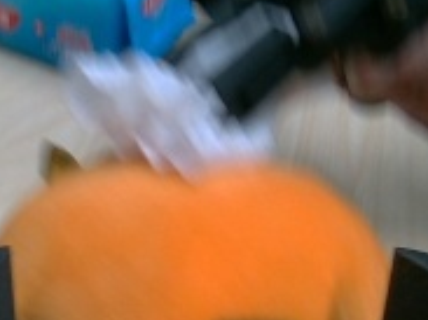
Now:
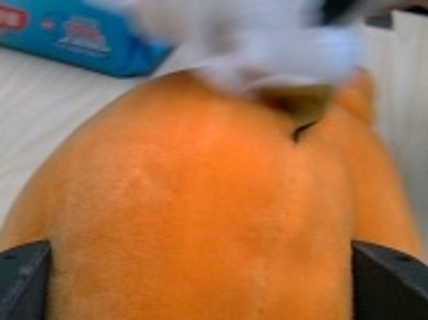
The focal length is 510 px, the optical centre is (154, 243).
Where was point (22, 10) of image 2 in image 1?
[14, 11]
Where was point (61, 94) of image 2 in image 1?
[48, 95]
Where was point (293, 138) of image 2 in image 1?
moved
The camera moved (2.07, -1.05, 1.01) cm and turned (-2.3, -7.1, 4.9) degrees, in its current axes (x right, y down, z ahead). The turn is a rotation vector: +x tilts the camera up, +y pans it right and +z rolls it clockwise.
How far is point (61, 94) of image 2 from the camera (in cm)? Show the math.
Match in image 1: (48, 95)
Lens distortion: small
Corrected for the turn = (48, 95) rotated by (2.3, 7.1, -4.9) degrees = (99, 83)
Shift in x = 99 - 61 = 38 px
Pixels from centre = 99 - 154 = -55 px
Depth = (focal length * move right - pixels from centre * move ahead) / shift = (510 * 2.07 - (-55) * 1.01) / 38 = (1055.7 - (-55.55)) / 38 = 1111.25 / 38 = 29.2 cm
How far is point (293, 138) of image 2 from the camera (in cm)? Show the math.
Match in image 1: it moved, so can't triangulate
Depth ≈ 9.2 cm
